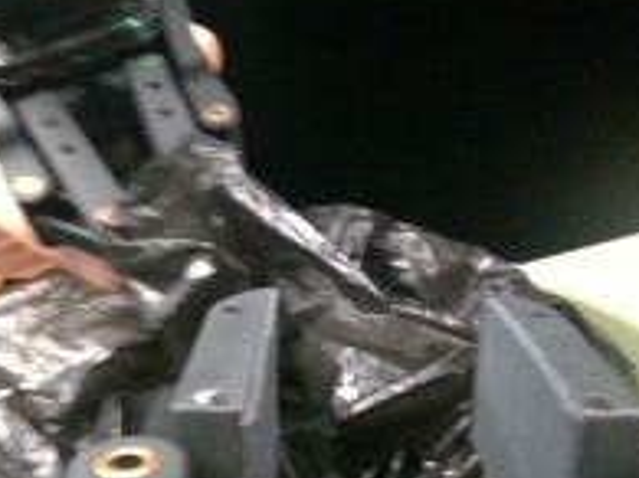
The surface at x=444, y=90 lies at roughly 117.5 cm from the camera.
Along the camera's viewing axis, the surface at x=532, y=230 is 130.7 cm out.
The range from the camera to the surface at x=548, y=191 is 128.2 cm.
